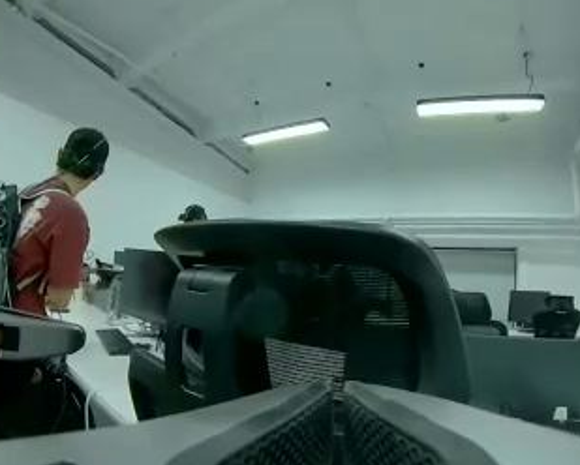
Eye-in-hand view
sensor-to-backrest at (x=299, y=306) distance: 0.20 metres.
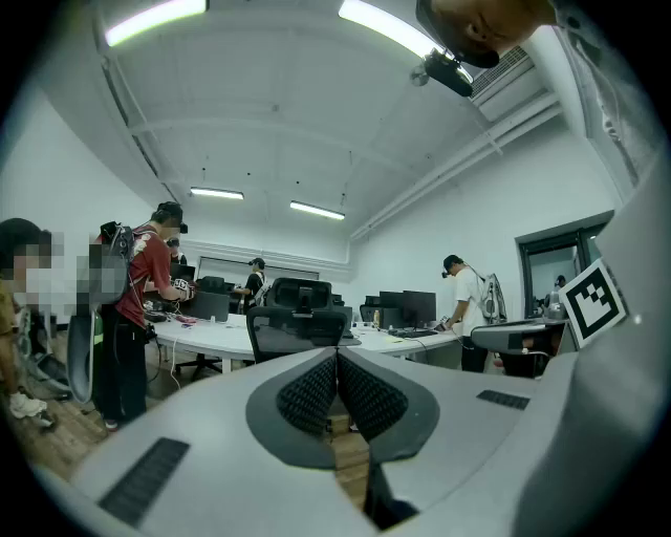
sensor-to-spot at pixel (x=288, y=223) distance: 4.29 metres.
